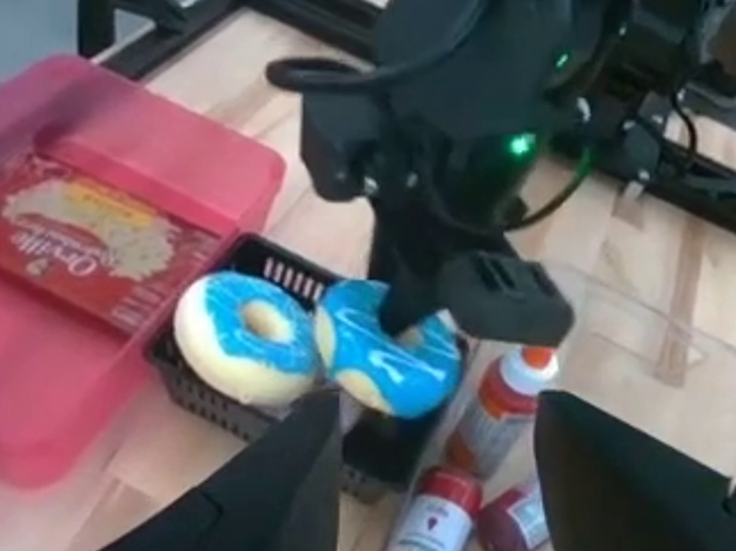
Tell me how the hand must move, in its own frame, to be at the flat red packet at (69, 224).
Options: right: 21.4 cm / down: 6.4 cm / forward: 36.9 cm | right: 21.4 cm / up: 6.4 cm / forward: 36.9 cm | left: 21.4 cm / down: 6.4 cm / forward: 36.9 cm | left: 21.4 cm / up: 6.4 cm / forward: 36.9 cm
left: 21.4 cm / down: 6.4 cm / forward: 36.9 cm

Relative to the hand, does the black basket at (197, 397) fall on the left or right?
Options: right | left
left

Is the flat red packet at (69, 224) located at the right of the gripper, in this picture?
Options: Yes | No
No

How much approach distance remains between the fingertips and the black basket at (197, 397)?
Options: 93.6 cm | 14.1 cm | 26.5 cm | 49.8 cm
26.5 cm

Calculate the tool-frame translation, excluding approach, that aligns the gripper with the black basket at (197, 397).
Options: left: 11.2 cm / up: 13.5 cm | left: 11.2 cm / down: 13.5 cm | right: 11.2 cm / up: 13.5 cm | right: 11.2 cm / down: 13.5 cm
left: 11.2 cm / down: 13.5 cm

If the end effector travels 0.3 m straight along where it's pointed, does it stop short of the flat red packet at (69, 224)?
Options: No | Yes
Yes

